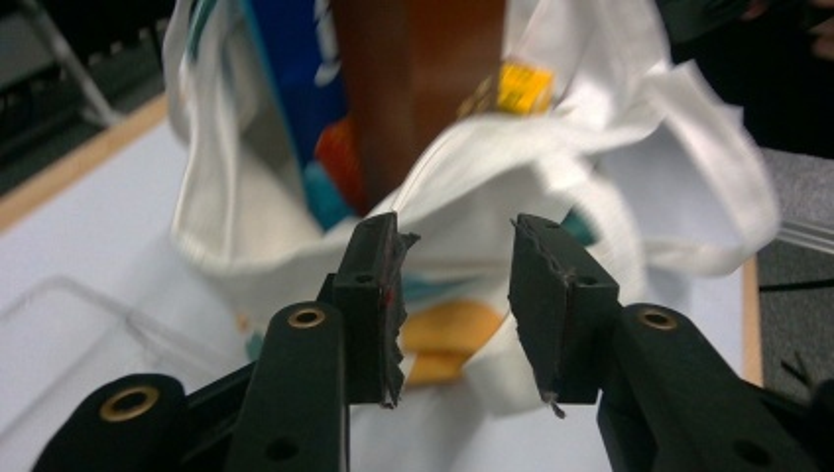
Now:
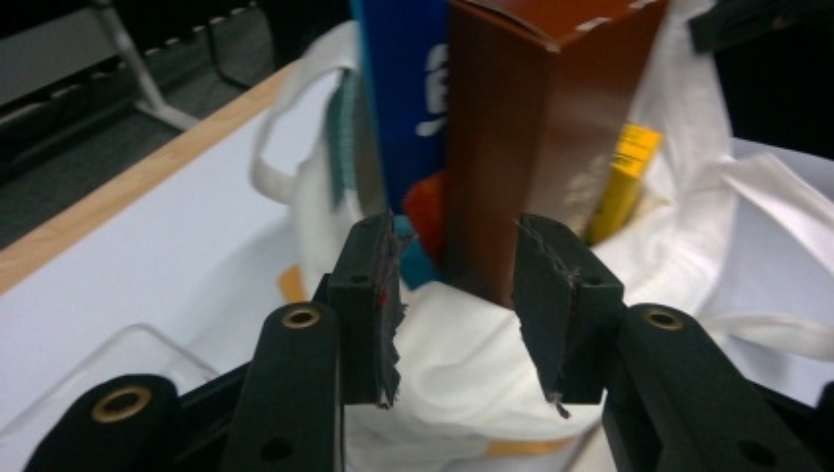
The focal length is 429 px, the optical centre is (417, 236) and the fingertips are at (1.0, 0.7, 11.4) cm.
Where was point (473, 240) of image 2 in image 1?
[383, 182]
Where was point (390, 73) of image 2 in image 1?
[277, 20]
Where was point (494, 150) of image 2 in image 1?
[391, 97]
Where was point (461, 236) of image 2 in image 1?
[374, 181]
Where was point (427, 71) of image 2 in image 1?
[317, 19]
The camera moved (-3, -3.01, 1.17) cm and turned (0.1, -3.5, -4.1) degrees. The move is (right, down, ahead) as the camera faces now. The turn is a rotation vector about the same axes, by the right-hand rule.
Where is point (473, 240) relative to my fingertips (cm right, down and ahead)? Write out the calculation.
Same point in image 1: (383, 182)
Lens distortion: small
With the camera's turn undone = (383, 182) rotated by (-0.1, 3.5, 4.1) degrees = (413, 182)
Disparity in x = 413 − 473 = -60 px
Pixels from centre = 413 − 417 = -4 px
Depth = (focal length × move right − pixels from centre × move ahead) ÷ disparity = (429 × (-3) − (-4) × 1.17) ÷ (-60) = (-1287 − (-4.68)) ÷ (-60) = -1282.32 ÷ (-60) = 21.4 cm
Right of the camera = (x − centre x) × depth ÷ focal length = (473 − 417) × 21.4 ÷ 429 = 2.8 cm
Down from the camera = (y − centre y) × depth ÷ focal length = (240 − 236) × 21.4 ÷ 429 = 0.2 cm
From the fingertips = (right, down, depth) − fingertips = (2.8, 0.2, 21.4) − (1.0, 0.7, 11.4) = (1.8, -0.5, 10.0) cm
If I closed now, would that point be between the fingertips? no
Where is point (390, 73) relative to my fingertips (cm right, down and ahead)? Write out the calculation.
Same point in image 1: (277, 20)
Lens distortion: small
With the camera's turn undone = (277, 20) rotated by (-0.1, 3.5, 4.1) degrees = (321, 16)
Disparity in x = 321 − 390 = -69 px
Pixels from centre = 321 − 417 = -96 px
Depth = (focal length × move right − pixels from centre × move ahead) ÷ disparity = (429 × (-3) − (-96) × 1.17) ÷ (-69) = (-1287 − (-112.32)) ÷ (-69) = -1174.68 ÷ (-69) = 17.0 cm
Right of the camera = (x − centre x) × depth ÷ focal length = (390 − 417) × 17.0 ÷ 429 = -1.1 cm
Down from the camera = (y − centre y) × depth ÷ focal length = (73 − 236) × 17.0 ÷ 429 = -6.5 cm
From the fingertips = (right, down, depth) − fingertips = (-1.1, -6.5, 17.0) − (1.0, 0.7, 11.4) = (-2.1, -7.2, 5.6) cm
If I closed now, would that point be between the fingertips? no
